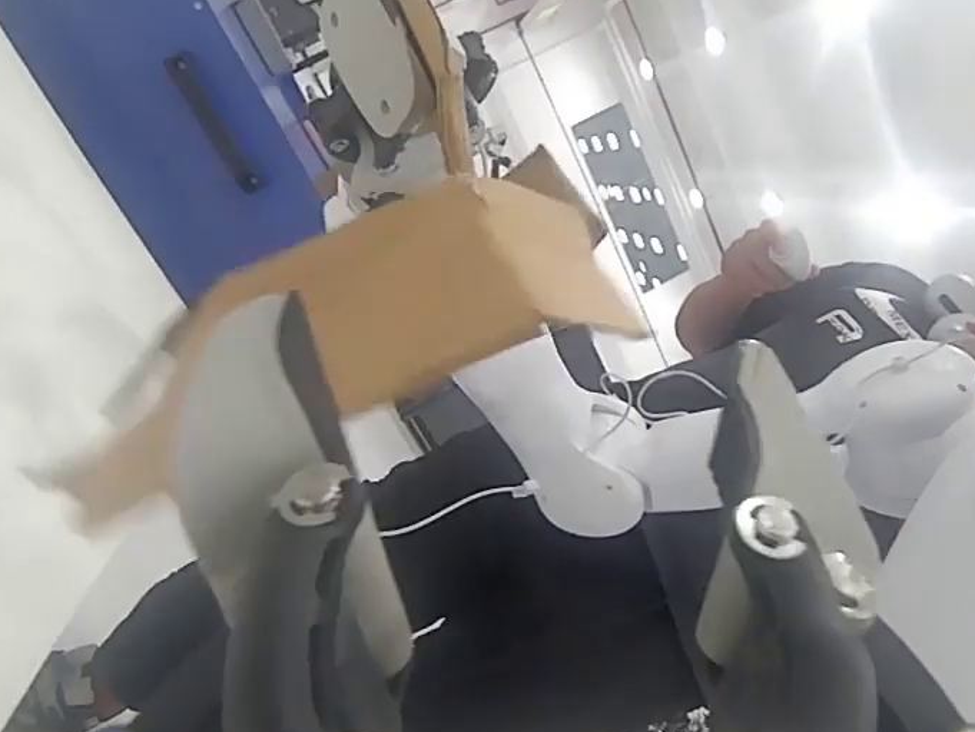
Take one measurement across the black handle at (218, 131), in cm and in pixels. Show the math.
Actual size ≈ 13.9 cm
Edges: (174, 56), (254, 193)
Apparent size = √((254 - 174)² + (193 - 56)²) = 159 px
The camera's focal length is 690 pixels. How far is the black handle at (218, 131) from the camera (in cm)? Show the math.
Distance = focal length · actual size / apparent size = 690 · 13.9 / 159 = 60.3 cm
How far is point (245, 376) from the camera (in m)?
0.102
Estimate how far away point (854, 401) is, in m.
0.552
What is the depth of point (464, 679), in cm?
74.3
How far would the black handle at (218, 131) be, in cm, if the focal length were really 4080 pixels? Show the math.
Distance = focal length · actual size / apparent size = 4080 · 13.9 / 159 = 356.7 cm
